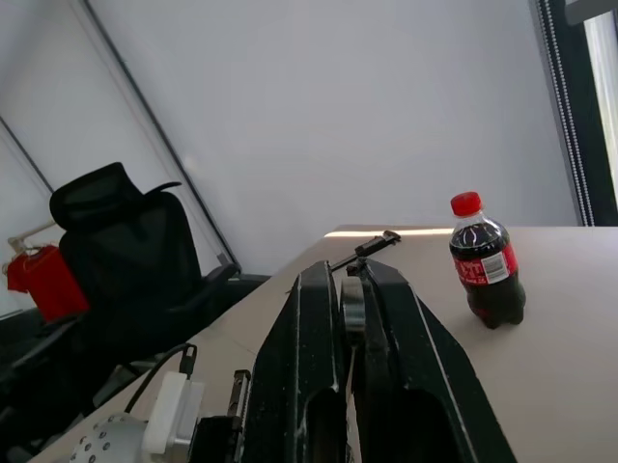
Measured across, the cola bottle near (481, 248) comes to 6cm.
